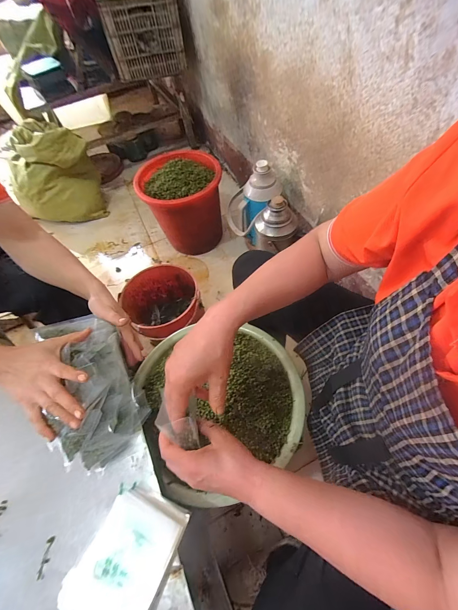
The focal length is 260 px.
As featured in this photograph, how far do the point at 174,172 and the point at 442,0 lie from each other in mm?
886

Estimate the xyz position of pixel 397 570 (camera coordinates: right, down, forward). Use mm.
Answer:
(166, 262, 219)

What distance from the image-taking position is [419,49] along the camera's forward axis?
1.576 feet

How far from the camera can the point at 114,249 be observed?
1467 mm

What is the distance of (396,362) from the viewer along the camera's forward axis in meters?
0.26

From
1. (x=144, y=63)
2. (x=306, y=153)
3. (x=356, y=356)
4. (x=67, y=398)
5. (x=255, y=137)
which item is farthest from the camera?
(x=144, y=63)

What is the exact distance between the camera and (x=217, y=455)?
0.31 meters

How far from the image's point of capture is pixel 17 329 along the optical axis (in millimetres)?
1238

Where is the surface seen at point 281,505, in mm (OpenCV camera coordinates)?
(62, 233, 274)

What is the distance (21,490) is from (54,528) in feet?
0.30

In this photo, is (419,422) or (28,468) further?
(28,468)

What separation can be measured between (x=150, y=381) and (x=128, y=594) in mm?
347

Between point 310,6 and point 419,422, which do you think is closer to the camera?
point 419,422

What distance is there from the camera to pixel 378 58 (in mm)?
560

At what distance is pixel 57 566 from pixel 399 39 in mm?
1079

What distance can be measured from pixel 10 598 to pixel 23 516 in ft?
0.32

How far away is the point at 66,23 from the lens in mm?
1362

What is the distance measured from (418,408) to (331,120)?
81.4cm

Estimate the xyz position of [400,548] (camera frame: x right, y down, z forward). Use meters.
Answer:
(0.175, 0.249, 0.229)

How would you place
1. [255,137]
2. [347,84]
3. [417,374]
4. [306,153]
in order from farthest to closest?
1. [255,137]
2. [306,153]
3. [347,84]
4. [417,374]

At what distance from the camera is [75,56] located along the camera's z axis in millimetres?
1737

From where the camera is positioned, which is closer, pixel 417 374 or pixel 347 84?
pixel 417 374

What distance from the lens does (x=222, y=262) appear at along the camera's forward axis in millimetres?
1302
